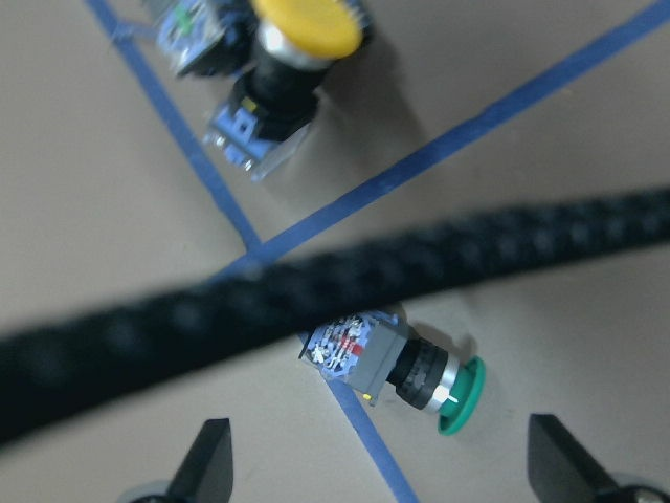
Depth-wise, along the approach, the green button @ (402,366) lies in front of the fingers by 5 centimeters.
